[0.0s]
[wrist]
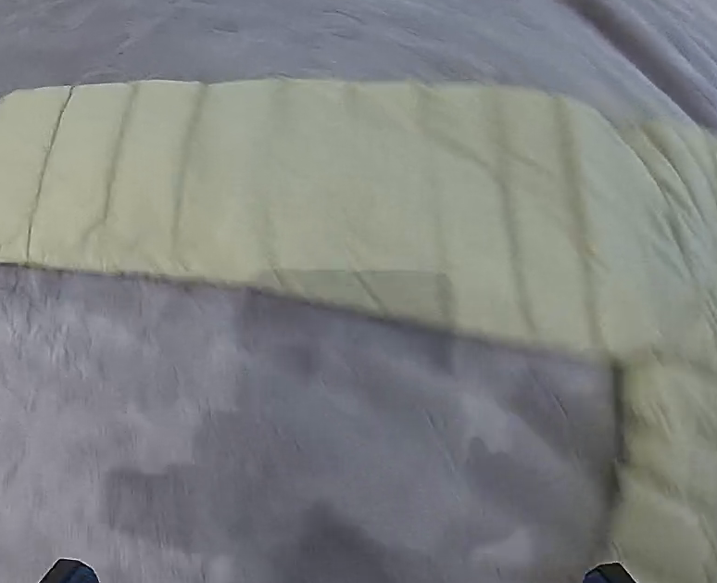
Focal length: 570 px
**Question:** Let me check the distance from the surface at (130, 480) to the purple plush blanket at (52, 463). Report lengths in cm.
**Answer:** 3.6 cm

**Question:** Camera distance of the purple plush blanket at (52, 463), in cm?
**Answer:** 21.1 cm

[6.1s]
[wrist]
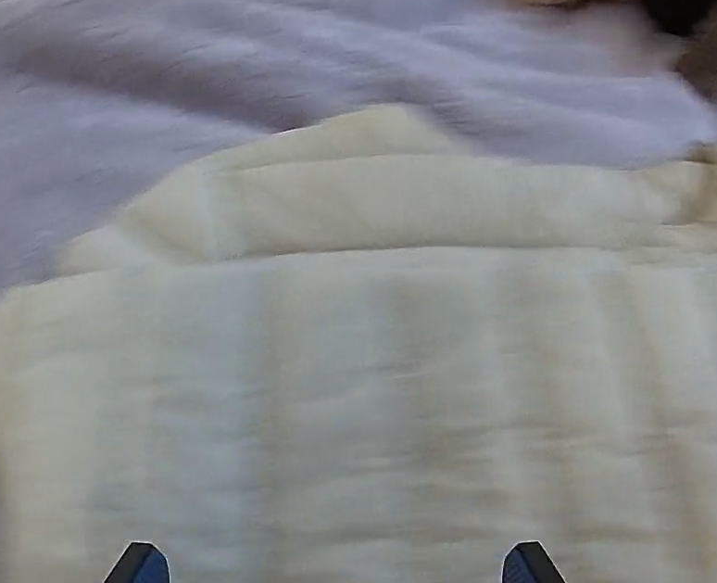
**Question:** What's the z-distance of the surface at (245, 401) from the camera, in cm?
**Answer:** 16.5 cm

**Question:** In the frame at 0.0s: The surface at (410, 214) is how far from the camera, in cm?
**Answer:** 29.1 cm

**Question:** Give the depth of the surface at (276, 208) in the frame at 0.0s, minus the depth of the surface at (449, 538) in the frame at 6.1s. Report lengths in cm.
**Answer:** 13.8 cm

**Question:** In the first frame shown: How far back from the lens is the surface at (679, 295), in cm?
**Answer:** 29.4 cm

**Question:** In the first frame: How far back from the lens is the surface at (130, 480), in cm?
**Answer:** 21.5 cm

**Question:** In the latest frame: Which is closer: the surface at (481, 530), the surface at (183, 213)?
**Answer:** the surface at (481, 530)

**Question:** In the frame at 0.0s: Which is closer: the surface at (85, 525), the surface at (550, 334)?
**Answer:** the surface at (85, 525)

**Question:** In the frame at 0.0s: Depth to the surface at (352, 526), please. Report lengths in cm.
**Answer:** 22.2 cm

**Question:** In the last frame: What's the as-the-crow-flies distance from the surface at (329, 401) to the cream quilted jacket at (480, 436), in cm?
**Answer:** 4.7 cm

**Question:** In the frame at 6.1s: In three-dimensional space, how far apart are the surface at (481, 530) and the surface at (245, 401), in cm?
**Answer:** 7.8 cm

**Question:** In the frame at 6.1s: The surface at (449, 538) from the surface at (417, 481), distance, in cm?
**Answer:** 1.9 cm

